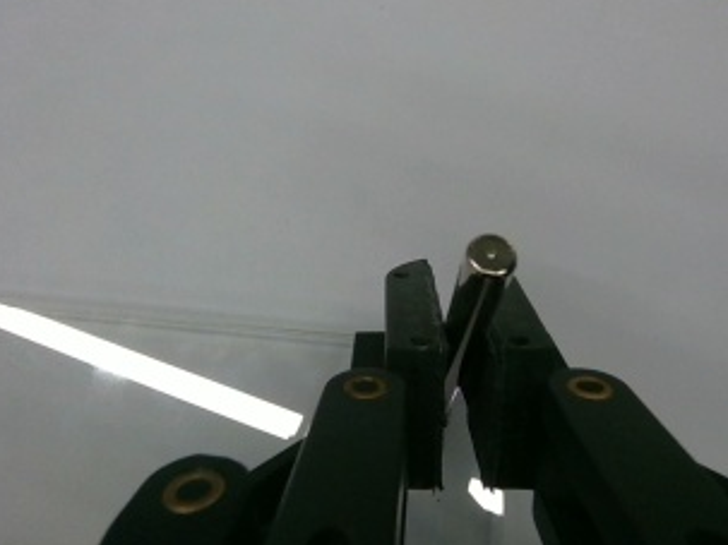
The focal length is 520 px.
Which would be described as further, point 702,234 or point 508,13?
point 508,13

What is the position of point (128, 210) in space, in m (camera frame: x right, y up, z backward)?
(-0.061, 0.016, -0.140)

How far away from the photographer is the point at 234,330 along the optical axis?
0.411 ft

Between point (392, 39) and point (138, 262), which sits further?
point (392, 39)

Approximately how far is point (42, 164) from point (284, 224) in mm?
68

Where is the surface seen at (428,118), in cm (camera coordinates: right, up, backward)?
(2.0, 4.6, -15.6)

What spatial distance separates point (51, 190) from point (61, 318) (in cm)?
3.7

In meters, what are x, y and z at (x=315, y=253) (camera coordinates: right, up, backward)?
(-0.012, 0.005, -0.135)

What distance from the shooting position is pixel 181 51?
0.544 feet

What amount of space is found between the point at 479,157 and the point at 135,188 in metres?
0.10

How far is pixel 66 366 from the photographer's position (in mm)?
121

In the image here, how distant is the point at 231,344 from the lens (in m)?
0.12

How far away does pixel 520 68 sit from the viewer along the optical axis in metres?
0.17

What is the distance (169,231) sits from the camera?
13.7cm

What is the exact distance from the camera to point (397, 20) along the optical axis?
0.17 metres

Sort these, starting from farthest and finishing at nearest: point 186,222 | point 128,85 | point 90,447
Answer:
point 128,85, point 186,222, point 90,447

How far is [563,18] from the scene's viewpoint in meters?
0.18

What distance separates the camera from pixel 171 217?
0.456 ft

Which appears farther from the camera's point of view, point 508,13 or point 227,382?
point 508,13

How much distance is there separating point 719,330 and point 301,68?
140 millimetres

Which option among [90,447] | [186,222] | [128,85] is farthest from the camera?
[128,85]

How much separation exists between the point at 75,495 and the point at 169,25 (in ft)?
0.46

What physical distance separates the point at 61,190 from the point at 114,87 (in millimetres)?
37
